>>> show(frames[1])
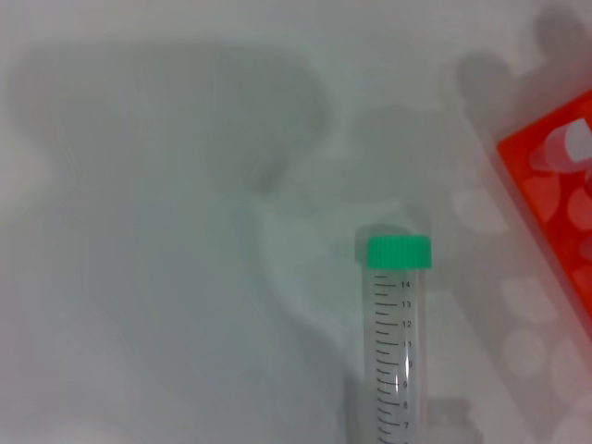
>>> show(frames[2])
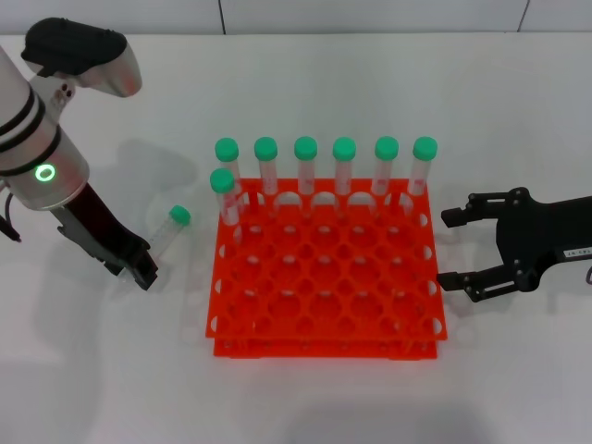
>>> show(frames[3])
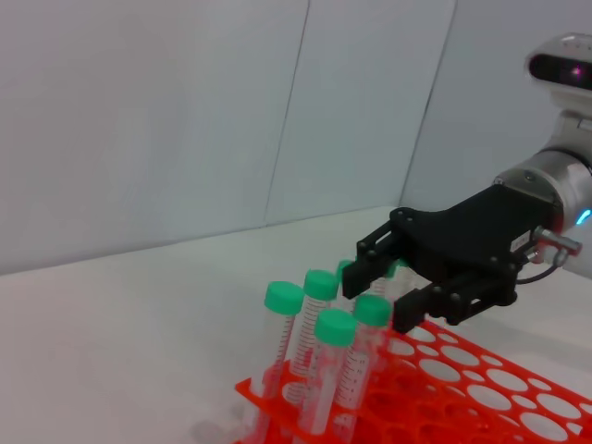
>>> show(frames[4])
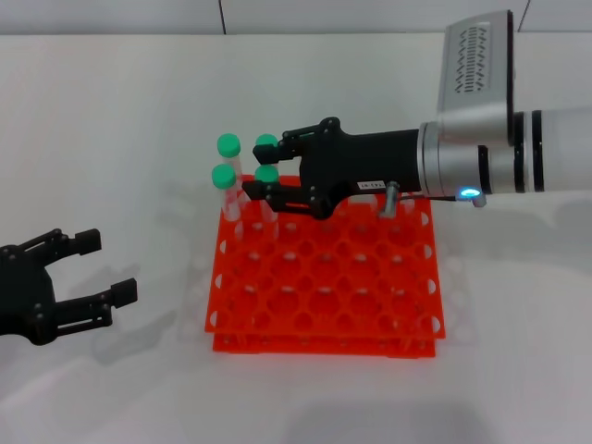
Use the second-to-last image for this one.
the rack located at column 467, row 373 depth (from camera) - 39.8 cm
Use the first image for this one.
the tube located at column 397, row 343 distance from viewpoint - 18.6 cm
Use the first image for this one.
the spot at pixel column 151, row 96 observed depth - 18.8 cm
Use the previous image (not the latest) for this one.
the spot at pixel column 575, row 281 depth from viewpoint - 82.2 cm
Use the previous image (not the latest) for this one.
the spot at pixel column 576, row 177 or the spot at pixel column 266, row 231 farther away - the spot at pixel column 266, row 231
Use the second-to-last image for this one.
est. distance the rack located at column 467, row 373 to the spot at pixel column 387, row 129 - 55.2 cm
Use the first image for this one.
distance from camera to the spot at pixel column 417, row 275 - 18.6 cm
